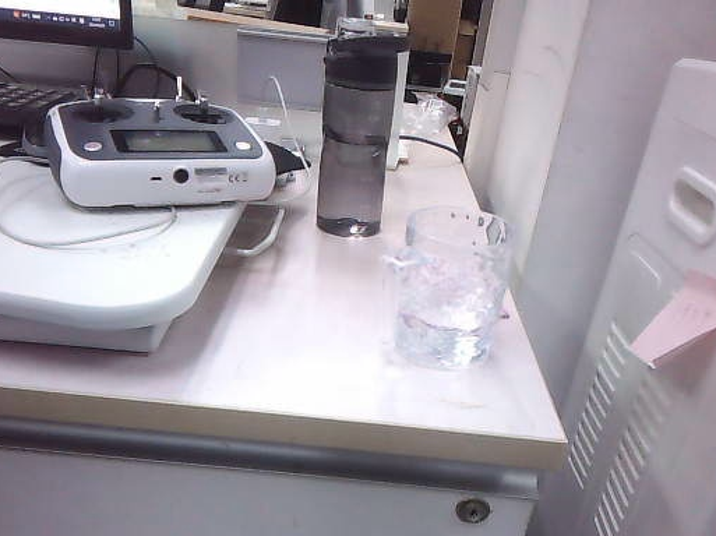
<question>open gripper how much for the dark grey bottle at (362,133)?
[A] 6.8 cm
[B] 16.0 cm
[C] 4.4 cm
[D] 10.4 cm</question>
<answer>A</answer>
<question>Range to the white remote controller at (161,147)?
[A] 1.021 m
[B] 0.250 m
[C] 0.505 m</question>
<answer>C</answer>
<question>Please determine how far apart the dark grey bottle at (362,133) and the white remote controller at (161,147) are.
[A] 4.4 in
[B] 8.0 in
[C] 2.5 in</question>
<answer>B</answer>
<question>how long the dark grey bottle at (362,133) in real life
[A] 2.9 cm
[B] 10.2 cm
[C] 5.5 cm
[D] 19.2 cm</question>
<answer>D</answer>
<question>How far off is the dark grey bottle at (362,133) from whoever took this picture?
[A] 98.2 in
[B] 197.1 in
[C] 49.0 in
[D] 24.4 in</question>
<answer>D</answer>
